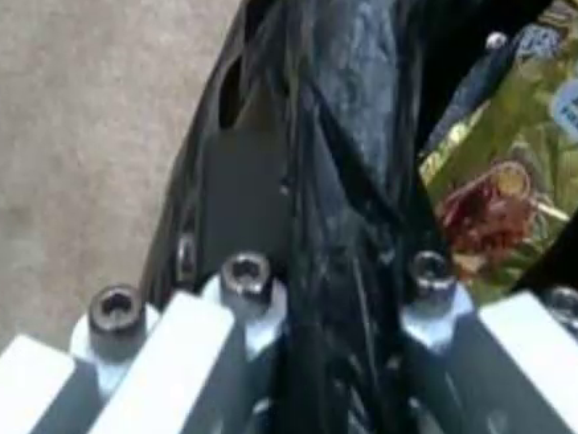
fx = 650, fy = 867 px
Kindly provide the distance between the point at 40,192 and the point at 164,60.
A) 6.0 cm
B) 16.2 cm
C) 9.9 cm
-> B
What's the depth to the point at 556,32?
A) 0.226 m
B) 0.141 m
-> A
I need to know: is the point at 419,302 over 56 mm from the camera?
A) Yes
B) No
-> A
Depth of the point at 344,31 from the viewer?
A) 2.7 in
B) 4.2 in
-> B
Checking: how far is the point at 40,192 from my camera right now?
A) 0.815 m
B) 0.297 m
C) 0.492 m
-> C
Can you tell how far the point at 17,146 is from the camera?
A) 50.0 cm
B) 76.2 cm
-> A
